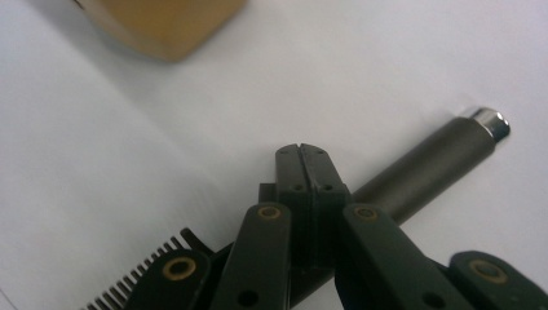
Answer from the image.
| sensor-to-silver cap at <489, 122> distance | 4.4 in. |
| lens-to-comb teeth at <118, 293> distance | 4.0 in. |
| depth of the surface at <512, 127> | 4.6 in. |
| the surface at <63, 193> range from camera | 4.3 in. |
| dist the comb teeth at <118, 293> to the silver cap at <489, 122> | 6.2 in. |
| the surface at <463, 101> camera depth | 4.6 in. |
